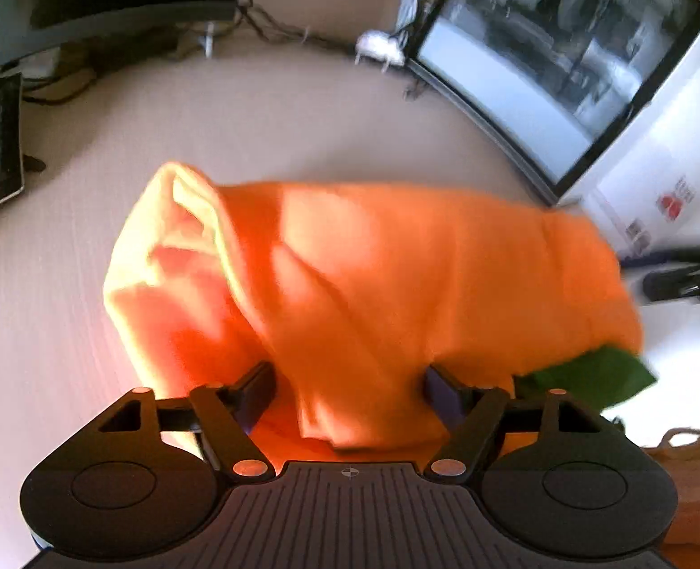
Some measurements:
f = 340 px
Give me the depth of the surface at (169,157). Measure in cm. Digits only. 24.1
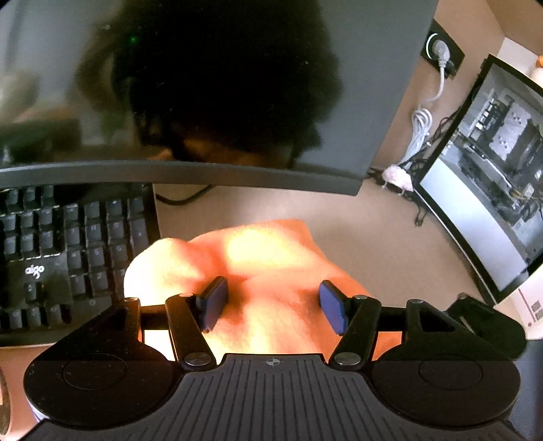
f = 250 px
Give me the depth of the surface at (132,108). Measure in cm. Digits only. 11.9
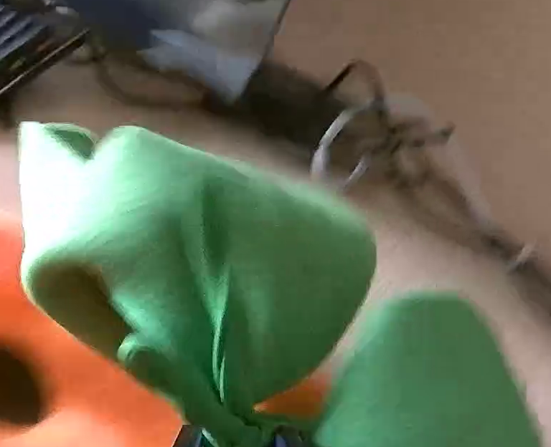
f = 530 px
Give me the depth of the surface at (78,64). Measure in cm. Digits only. 40.0
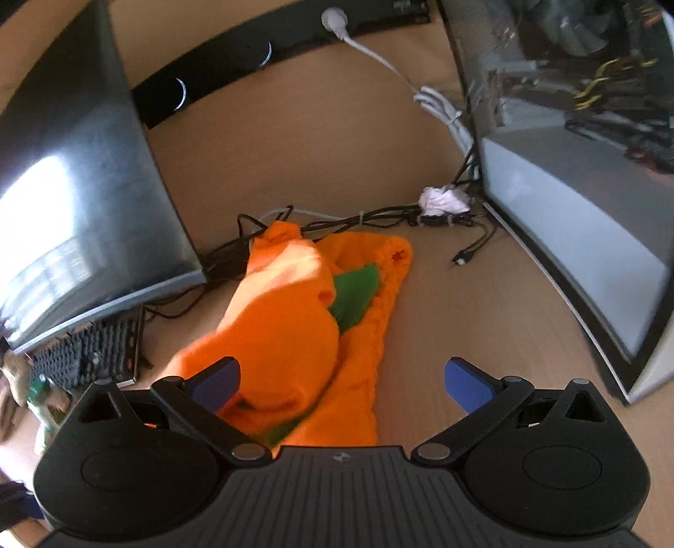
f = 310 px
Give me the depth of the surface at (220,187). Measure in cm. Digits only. 46.5
